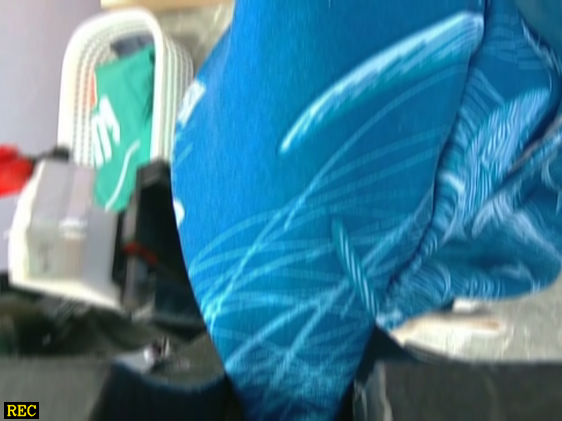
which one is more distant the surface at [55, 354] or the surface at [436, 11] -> The surface at [55, 354]
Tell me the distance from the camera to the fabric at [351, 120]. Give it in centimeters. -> 7.2 cm
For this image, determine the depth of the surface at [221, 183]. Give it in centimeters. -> 7.4 cm
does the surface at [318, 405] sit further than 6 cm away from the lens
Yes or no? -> Yes
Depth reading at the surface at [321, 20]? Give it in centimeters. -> 7.0 cm
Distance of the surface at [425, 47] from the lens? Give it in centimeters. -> 7.3 cm
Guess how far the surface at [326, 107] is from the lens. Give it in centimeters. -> 7.1 cm
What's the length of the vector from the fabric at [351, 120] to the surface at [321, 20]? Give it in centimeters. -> 1.6 cm
